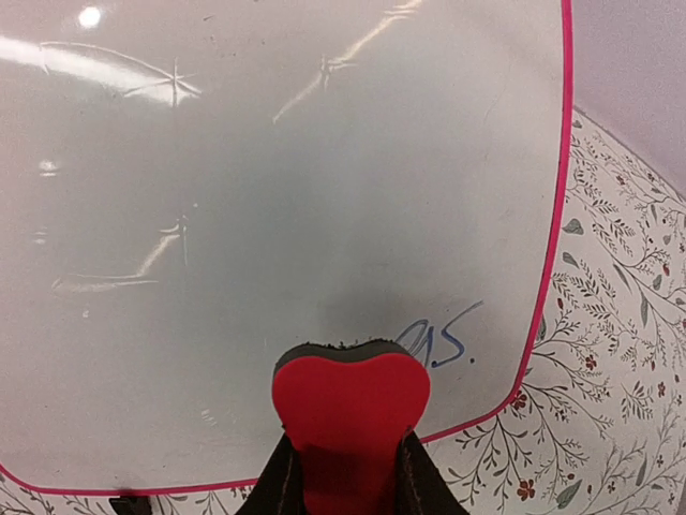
Depth estimate for pixel x=93, y=405, please.
Somewhere near 13.4 centimeters.
Let me know the depth of the board near x=269, y=215.
Depth: 12.2 centimeters.
Determine whether pixel x=455, y=266 is positioned at a distance of less than 10 centimeters from the camera.
No
What's the z-distance of the red eraser near x=348, y=412 from the camera?
I'd estimate 8.0 centimeters.
I need to know which is nearer the camera, pixel x=79, y=239 or pixel x=207, y=431.
Pixel x=79, y=239 is closer.
